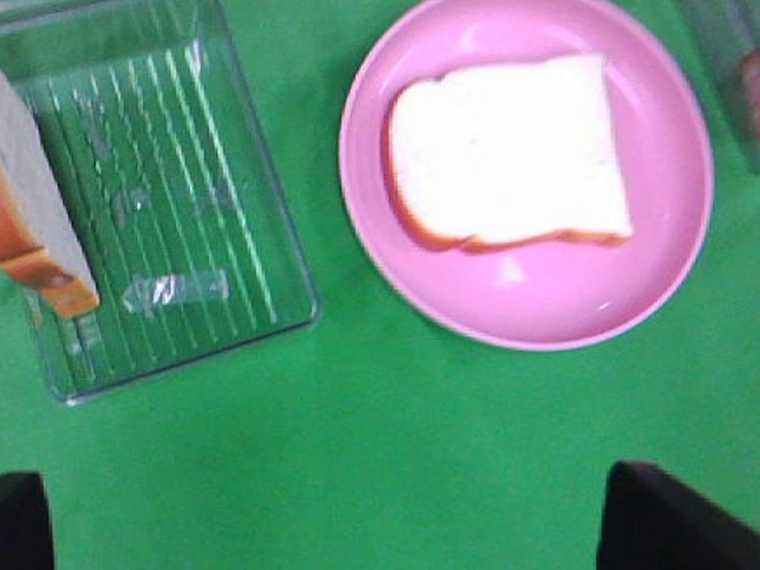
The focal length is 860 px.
Prompt: Vertical offset of the tray @ <124, 68> w.r.t. gripper axis, end-effector frame.
(A) 2 centimetres up
(B) 2 centimetres down
Response: (A) 2 centimetres up

Prompt: Left or right: where is the plate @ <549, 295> relative to the jaws?
(A) left
(B) right
Response: (B) right

Prompt: so is the tray @ <124, 68> left of the tool tip or what
(A) No
(B) Yes
Response: (B) Yes

